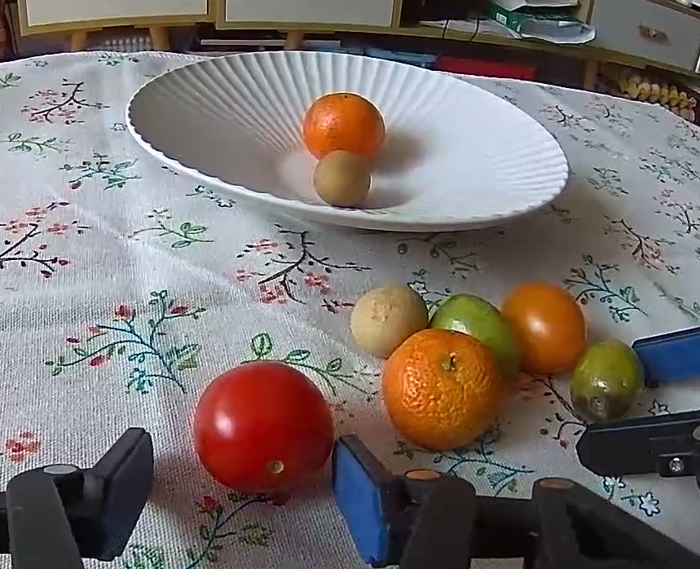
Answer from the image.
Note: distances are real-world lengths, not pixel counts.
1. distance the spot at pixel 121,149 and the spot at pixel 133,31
~97.2 cm
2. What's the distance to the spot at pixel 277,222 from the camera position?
~26.3 cm
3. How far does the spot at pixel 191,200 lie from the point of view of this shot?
~27.0 cm
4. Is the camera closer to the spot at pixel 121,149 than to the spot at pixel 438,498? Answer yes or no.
no
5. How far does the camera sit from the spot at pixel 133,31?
~111.3 cm
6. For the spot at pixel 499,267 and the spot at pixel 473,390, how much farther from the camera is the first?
~9.8 cm
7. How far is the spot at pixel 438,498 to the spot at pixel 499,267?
~18.3 cm
